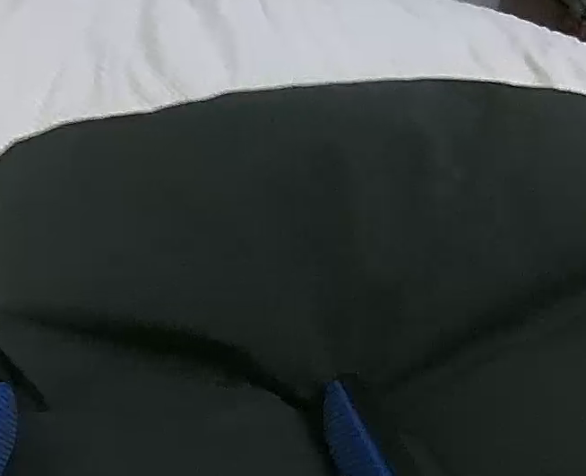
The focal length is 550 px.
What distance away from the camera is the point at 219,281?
12.8 cm

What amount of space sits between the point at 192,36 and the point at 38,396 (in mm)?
459

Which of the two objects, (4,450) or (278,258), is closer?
(4,450)

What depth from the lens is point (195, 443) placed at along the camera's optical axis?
0.346 ft

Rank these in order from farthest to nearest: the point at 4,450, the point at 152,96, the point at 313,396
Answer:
the point at 152,96
the point at 313,396
the point at 4,450

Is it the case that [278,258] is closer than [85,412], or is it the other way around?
[85,412]

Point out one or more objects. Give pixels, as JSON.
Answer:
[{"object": "black garment", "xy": [359, 263]}]

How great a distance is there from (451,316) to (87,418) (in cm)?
8.7

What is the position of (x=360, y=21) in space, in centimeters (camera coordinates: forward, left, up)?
(62.8, -9.0, 25.6)

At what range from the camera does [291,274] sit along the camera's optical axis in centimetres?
13.1

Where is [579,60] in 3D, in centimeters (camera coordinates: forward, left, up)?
(72.8, -44.5, 25.7)

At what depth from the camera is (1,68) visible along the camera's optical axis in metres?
0.39

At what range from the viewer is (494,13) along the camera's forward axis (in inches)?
31.47

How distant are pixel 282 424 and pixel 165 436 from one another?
0.02 m

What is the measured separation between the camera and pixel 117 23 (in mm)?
493

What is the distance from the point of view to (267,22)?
1.845ft

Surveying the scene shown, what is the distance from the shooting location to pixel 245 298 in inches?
4.99

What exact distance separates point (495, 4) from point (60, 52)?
7.515 feet
